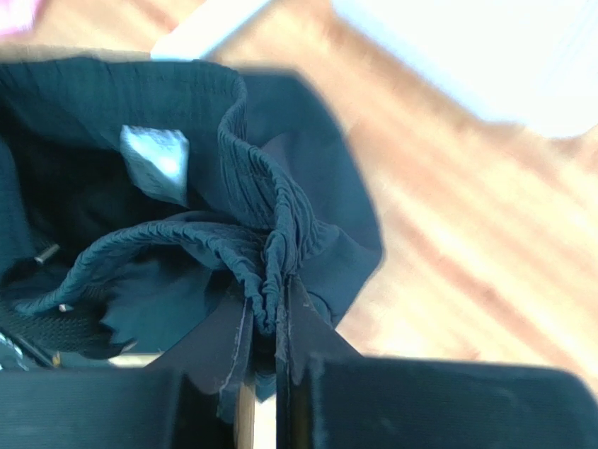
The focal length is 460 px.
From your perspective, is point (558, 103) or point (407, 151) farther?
point (407, 151)

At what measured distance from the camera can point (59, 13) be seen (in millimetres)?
404

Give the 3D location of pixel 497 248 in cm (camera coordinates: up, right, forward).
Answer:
(-2.3, 18.5, 44.2)

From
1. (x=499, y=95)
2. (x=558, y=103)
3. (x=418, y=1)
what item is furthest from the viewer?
(x=418, y=1)

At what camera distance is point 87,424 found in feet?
0.10

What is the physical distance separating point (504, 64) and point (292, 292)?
0.43 meters

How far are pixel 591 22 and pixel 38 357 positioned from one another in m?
0.58

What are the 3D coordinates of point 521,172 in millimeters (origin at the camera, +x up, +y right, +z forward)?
(50, 212, 454)

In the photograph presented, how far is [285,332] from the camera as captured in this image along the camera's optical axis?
9.4 cm

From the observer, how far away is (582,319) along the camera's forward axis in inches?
17.59

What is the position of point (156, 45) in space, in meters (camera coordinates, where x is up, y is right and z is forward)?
(0.165, -0.132, 0.414)

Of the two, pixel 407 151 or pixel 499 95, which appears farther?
pixel 407 151

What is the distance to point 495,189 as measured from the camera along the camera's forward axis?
448mm

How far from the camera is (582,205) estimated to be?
46.0 centimetres

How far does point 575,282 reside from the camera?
1.476 ft

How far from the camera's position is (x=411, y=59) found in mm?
420

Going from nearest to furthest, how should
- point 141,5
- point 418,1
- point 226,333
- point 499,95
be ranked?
point 226,333
point 499,95
point 141,5
point 418,1

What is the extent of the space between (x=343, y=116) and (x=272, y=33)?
0.10 m

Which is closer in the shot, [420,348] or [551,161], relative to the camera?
[420,348]

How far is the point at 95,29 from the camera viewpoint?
16.03 inches

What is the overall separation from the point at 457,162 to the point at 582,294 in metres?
0.17

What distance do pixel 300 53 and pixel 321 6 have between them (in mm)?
53

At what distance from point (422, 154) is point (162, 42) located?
264 millimetres
